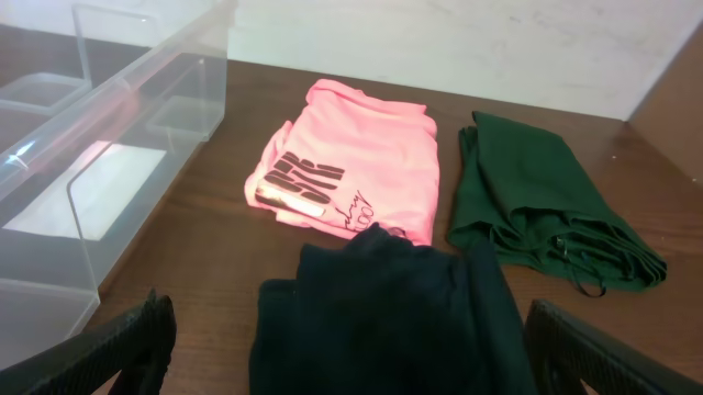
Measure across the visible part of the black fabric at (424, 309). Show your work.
True size ≈ 17.6 cm
Opposite edges: (259, 309), (515, 309)
Apparent size = 515 − 259 = 256 px
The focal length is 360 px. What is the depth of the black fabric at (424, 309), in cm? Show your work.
Distance from the camera = focal length × true size ÷ apparent size = 360 × 17.6 ÷ 256 = 24.8 cm
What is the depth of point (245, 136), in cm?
41.6
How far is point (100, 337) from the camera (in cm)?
6.9
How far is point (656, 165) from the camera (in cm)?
53.0
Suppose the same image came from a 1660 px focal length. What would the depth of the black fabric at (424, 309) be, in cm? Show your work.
Distance from the camera = focal length × true size ÷ apparent size = 1660 × 17.6 ÷ 256 = 114.1 cm
